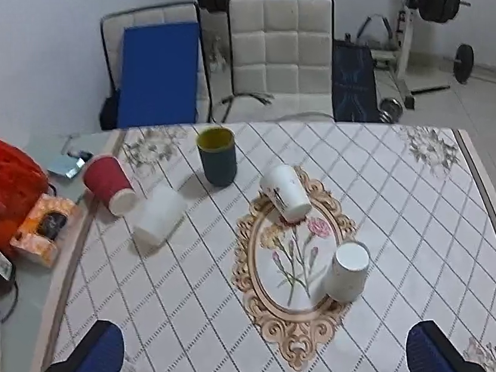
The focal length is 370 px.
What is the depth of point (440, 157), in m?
0.770
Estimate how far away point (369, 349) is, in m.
0.517
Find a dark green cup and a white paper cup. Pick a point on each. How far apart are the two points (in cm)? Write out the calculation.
Dark green cup: at (217, 155), depth: about 67.1 cm
White paper cup: at (347, 271), depth: about 51.5 cm
Difference across the image: about 28.3 cm
Depth difference = 67.1 - 51.5 = 15.6 cm
Straight-line distance = sqrt(difference across the image^2 + depth difference^2) = sqrt(28.3^2 + 15.6^2) = 32.3 cm
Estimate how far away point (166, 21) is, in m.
1.231
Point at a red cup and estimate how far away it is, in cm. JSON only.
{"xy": [108, 183], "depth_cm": 67.3}
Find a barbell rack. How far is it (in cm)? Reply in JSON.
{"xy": [416, 10], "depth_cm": 191.4}
